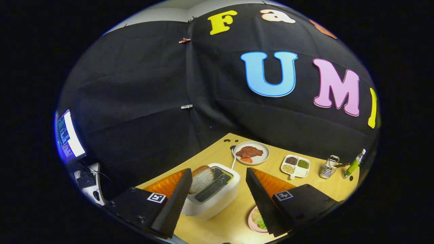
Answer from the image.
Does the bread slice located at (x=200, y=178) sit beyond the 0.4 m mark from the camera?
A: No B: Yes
A
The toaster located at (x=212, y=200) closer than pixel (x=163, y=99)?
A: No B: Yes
B
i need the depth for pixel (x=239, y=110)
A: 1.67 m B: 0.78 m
B
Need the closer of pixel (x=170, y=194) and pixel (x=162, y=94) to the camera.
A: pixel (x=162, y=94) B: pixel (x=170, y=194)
B
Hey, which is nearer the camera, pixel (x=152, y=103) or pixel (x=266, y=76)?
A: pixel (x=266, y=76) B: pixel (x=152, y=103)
A
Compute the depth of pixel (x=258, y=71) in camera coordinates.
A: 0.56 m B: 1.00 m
A
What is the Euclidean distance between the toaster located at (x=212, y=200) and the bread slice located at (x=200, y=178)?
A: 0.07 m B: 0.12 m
A
